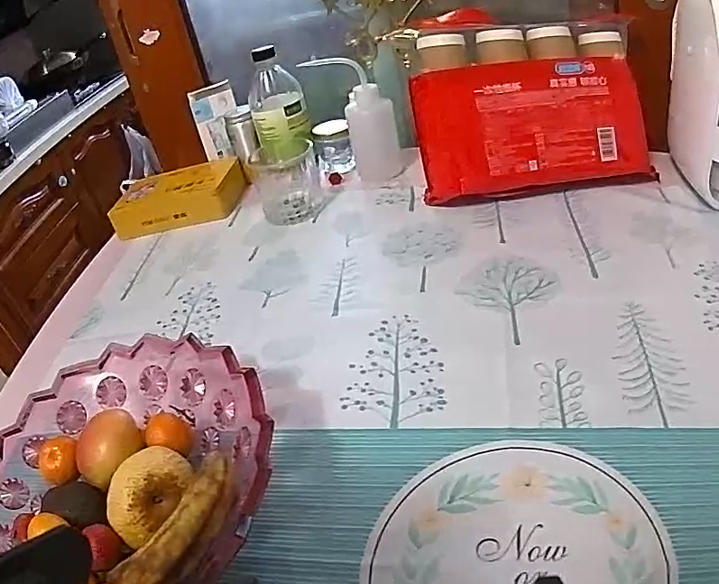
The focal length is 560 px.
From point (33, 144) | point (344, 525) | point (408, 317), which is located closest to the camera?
point (344, 525)

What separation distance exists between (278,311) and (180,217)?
28.4 cm

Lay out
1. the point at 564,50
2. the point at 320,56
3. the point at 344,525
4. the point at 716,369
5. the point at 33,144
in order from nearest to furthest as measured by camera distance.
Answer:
1. the point at 344,525
2. the point at 716,369
3. the point at 564,50
4. the point at 320,56
5. the point at 33,144

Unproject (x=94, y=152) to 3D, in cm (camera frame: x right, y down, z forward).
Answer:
(-91.1, -53.6, 174.2)

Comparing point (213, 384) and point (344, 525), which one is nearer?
point (344, 525)

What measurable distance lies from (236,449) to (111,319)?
0.326m

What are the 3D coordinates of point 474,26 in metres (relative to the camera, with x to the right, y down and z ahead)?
(0.123, -0.318, 0.585)

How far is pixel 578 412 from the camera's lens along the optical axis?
1.257 ft

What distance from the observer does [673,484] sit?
0.319 m

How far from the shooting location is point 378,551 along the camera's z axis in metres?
0.326

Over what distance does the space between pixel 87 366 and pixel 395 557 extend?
30.7 centimetres

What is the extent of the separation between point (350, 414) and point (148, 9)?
0.698 metres

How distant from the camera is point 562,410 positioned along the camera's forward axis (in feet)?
1.273

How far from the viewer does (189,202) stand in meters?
0.723

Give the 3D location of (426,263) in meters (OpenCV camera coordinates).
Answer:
(0.067, -0.030, 0.562)

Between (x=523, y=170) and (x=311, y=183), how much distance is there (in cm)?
24.8

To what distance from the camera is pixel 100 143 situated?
1.776 m

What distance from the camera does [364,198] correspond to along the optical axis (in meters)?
0.696

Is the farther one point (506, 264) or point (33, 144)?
point (33, 144)

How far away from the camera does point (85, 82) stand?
188.1 centimetres

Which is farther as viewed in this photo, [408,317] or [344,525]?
[408,317]

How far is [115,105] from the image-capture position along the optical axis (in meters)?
1.847

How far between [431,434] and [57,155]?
1656 mm
